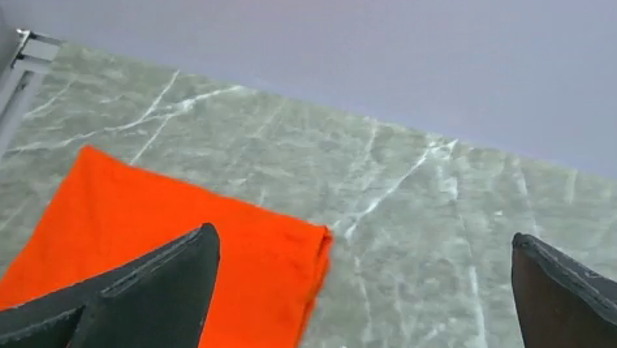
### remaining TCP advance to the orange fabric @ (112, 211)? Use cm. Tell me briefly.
Close to 17.0 cm.

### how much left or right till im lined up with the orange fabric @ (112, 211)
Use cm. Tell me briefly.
My estimate is 22.7 cm to the left.

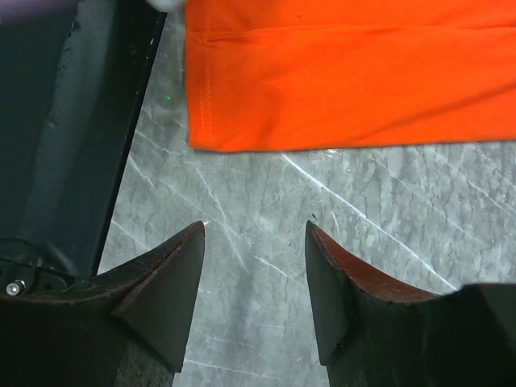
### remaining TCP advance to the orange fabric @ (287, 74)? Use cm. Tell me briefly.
Close to 14.6 cm.

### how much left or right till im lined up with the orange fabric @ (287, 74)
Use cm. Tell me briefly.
My estimate is 2.2 cm to the right.

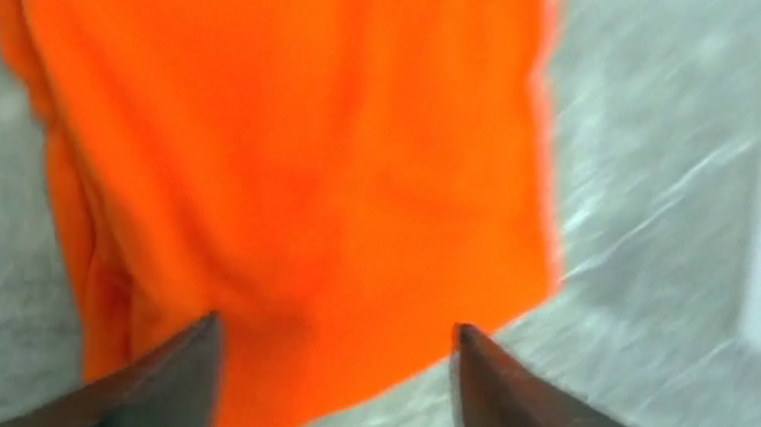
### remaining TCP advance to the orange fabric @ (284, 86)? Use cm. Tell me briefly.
Close to 11.5 cm.

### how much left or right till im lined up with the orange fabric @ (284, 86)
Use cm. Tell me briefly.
My estimate is 2.4 cm to the left.

